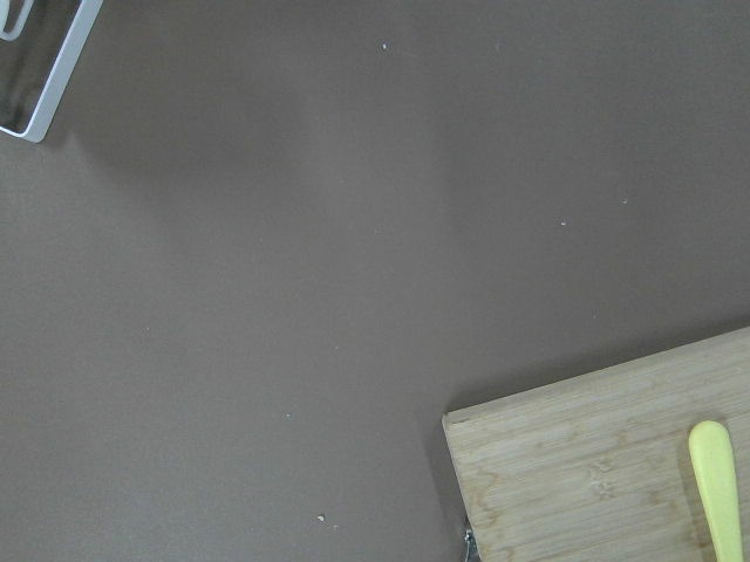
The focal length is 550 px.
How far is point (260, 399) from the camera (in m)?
0.294
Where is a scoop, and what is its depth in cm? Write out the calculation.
Location: (711, 457)
Edge pixels: (700, 495), (736, 489)
Size in the image = √((736 − 700)² + (495 − 489)²) = 36 px
True size ≈ 1.9 cm
Depth = focal length × true size / size in the image = 550 × 1.9 / 36 = 29.0 cm
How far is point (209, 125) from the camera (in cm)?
28.5
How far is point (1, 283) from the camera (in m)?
0.286
